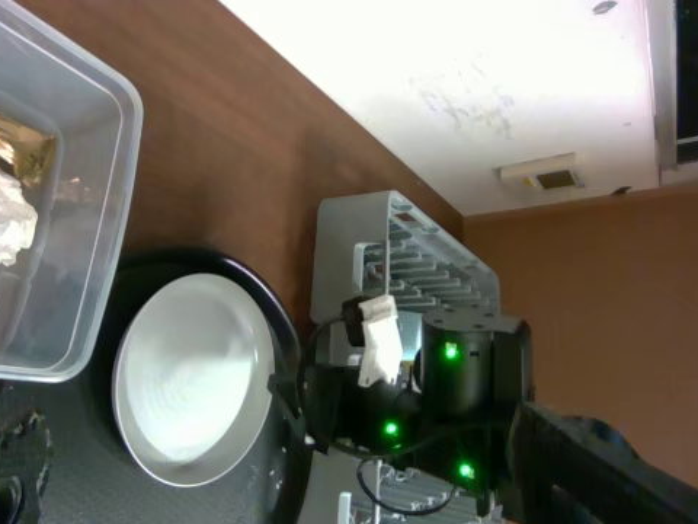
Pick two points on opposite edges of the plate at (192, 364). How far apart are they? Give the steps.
Real size ≈ 18.8 cm
Opposite edges: (183, 486), (201, 273)
Apparent size = sqrt((201 - 183)^2 + (486 - 273)^2) = 214 px
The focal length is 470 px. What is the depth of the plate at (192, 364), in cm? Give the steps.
Depth = focal length * real size / apparent size = 470 * 18.8 / 214 = 41.3 cm
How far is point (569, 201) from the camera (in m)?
0.97
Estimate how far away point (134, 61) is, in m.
0.43
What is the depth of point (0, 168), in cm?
30.4
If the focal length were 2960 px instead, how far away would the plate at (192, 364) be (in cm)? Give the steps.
Depth = focal length * real size / apparent size = 2960 * 18.8 / 214 = 260.0 cm
